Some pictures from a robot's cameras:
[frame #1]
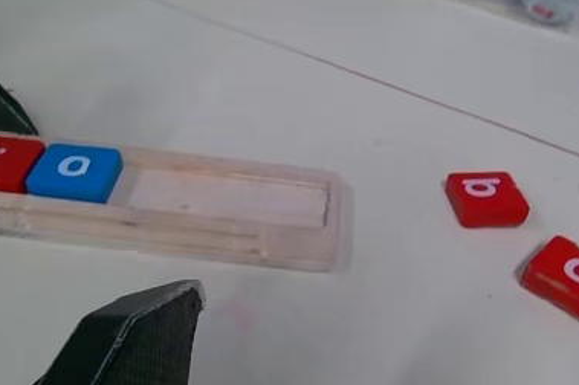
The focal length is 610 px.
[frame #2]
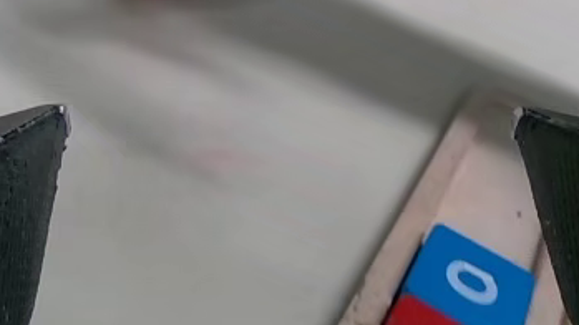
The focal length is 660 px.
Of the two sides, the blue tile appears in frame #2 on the right.
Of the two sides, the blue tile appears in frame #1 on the left.
